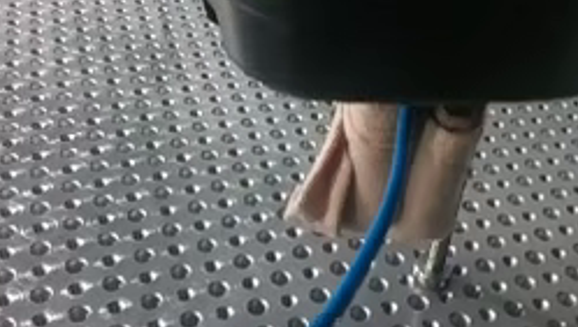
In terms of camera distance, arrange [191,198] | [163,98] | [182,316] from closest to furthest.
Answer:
[182,316] < [191,198] < [163,98]

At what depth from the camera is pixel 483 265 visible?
33.8 cm

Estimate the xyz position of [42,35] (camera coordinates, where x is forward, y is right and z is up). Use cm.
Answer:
(48.5, -16.1, 8.4)

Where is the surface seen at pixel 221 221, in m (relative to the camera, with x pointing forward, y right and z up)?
(0.350, -0.033, -0.028)

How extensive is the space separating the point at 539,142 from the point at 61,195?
27.5cm

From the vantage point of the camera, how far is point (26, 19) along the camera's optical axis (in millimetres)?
503

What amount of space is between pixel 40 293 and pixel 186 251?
0.206ft

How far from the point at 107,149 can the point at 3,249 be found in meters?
0.083

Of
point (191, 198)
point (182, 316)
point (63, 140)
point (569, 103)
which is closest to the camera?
point (182, 316)

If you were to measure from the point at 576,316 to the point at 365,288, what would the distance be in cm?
9.7

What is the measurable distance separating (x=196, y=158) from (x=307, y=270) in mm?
100

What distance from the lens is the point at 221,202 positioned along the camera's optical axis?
36.3 centimetres

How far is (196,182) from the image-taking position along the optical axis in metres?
0.373

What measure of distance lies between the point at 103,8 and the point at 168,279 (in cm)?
27.7

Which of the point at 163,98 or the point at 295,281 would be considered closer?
the point at 295,281

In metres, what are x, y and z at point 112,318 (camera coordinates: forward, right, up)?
(0.299, -0.072, -0.064)

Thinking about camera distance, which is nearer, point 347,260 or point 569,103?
point 347,260

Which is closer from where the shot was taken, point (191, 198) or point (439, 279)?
point (439, 279)

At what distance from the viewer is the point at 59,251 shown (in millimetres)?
328

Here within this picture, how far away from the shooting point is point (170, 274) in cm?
31.9

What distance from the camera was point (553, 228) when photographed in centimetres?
35.8

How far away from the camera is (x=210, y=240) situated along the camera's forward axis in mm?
339

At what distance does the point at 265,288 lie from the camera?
315 millimetres
